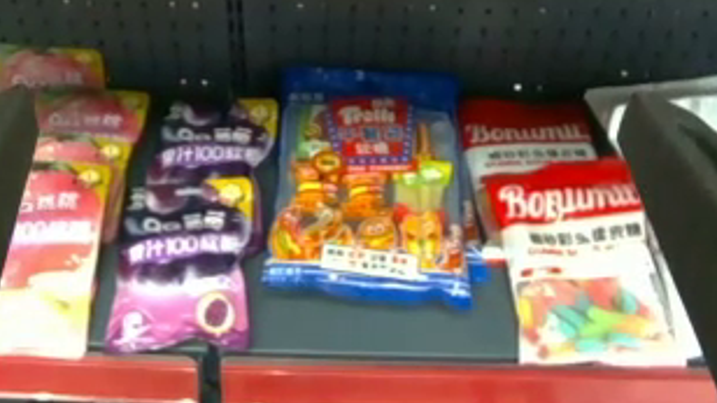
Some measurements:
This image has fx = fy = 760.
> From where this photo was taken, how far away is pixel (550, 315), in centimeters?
61.2 cm
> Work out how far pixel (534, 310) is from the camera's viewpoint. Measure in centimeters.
61.3 cm
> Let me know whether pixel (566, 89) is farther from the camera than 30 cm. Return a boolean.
True
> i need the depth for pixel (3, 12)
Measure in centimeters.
67.7 cm
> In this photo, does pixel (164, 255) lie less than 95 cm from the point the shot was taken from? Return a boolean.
True
